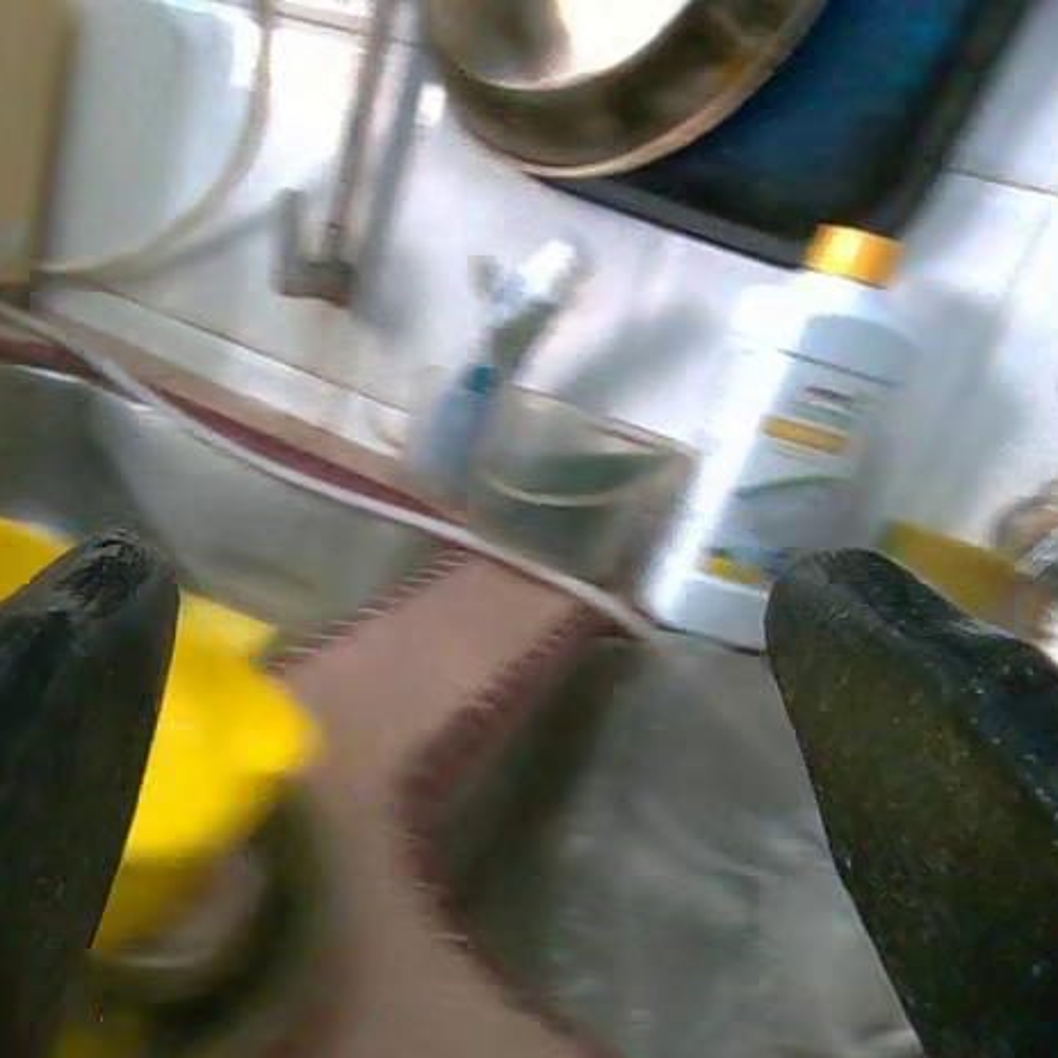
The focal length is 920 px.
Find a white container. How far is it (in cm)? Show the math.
Pixel: (771, 500)
Opposite edges: (731, 642), (872, 236)
Size in the image = √((872 - 731)² + (642 - 236)²) = 430 px
Actual size ≈ 22.5 cm
Distance from the camera = focal length × actual size / size in the image = 920 × 22.5 / 430 = 48.1 cm
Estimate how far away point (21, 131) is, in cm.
72.1
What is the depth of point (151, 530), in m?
0.689
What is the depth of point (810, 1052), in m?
0.415
